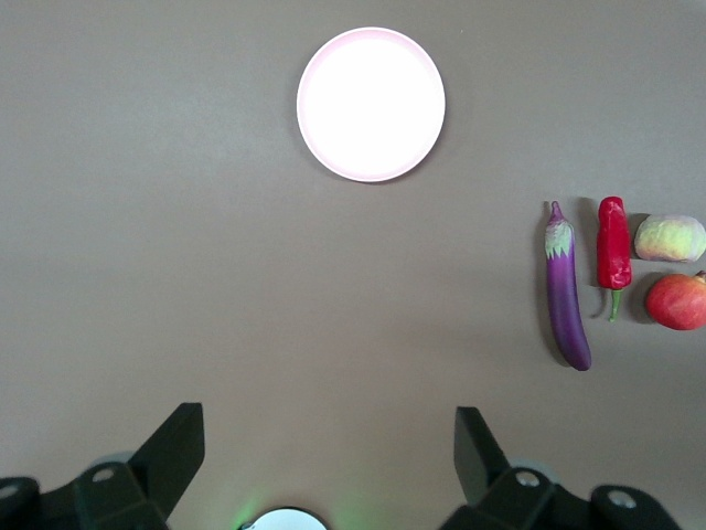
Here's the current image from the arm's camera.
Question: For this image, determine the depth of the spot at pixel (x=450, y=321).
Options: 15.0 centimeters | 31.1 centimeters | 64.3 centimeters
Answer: 64.3 centimeters

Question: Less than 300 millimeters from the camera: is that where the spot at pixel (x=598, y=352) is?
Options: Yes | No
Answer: No

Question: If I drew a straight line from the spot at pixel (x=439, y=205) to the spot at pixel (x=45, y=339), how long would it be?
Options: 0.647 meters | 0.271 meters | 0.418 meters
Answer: 0.647 meters

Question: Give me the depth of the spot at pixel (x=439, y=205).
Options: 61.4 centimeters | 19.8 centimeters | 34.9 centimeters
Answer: 61.4 centimeters

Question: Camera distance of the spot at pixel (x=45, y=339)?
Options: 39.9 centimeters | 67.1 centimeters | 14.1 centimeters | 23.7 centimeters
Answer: 67.1 centimeters

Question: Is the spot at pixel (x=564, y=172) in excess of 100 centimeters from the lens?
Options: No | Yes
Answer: No

